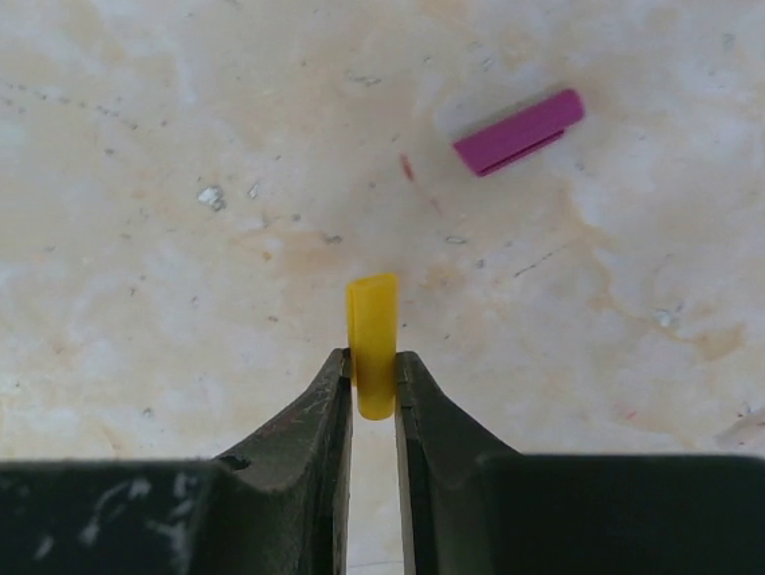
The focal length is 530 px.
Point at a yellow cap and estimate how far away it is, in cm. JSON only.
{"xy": [372, 297], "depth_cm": 13.3}
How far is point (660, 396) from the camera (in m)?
0.209
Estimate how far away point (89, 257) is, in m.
0.184
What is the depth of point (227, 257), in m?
0.185
